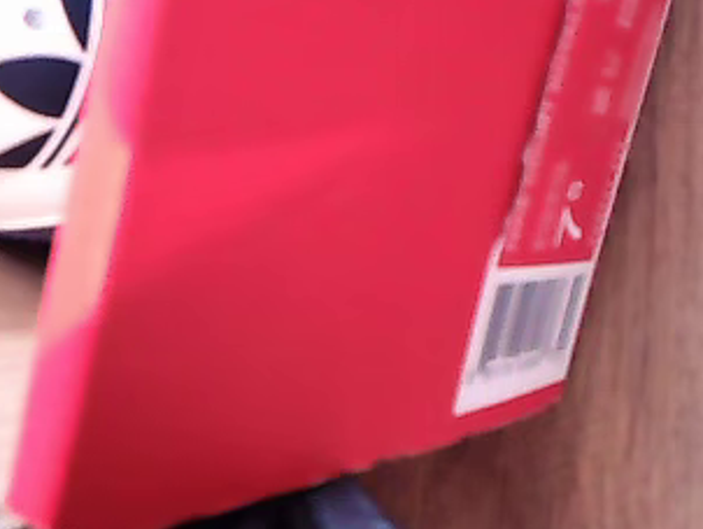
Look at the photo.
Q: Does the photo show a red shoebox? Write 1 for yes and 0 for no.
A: 1
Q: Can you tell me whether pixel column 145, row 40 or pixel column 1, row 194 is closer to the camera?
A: For pixel column 145, row 40 versus pixel column 1, row 194, closer to the camera is pixel column 145, row 40.
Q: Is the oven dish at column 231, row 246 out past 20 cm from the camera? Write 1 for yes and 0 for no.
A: The camera can't see the oven dish from here.
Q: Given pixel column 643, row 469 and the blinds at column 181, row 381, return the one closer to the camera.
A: No blinds in view, so I can't say.
